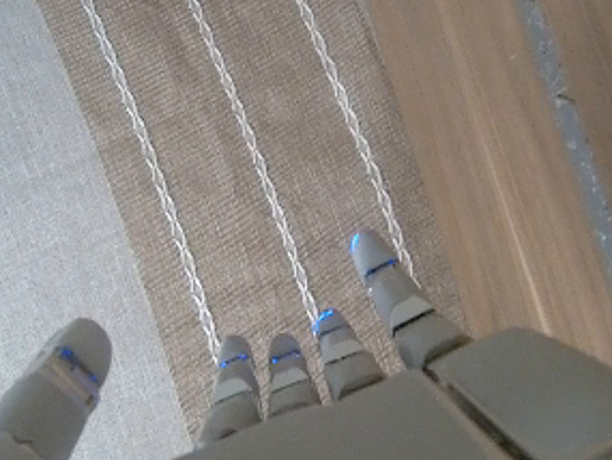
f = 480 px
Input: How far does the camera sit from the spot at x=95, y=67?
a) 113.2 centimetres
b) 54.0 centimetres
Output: b)
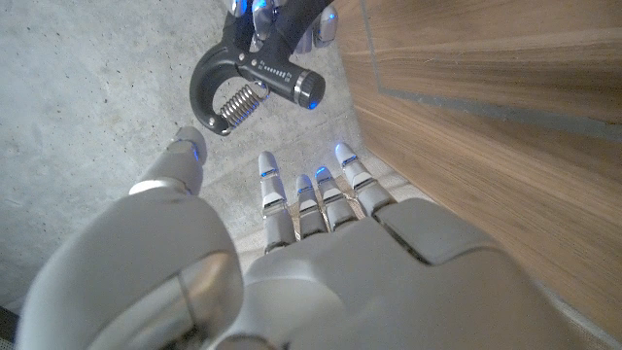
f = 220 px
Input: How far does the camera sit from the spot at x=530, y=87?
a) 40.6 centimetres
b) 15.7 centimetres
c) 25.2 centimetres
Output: c)
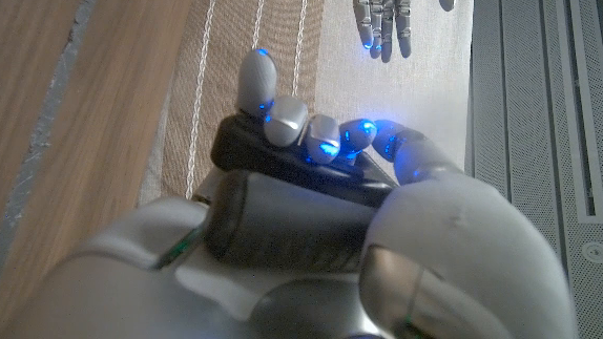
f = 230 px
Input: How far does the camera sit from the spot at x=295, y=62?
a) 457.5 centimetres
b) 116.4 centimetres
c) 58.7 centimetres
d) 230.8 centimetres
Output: c)
